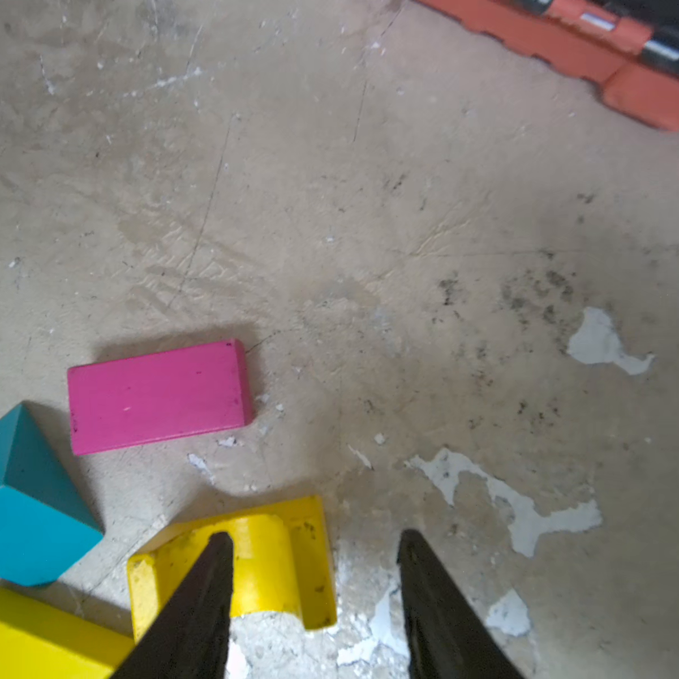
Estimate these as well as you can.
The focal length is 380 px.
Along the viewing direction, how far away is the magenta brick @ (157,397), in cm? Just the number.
13.2
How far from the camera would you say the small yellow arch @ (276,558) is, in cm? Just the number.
11.7
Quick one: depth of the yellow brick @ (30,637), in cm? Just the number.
12.4
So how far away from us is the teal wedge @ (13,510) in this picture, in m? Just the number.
0.121
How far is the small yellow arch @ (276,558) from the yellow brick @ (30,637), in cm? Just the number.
8.6
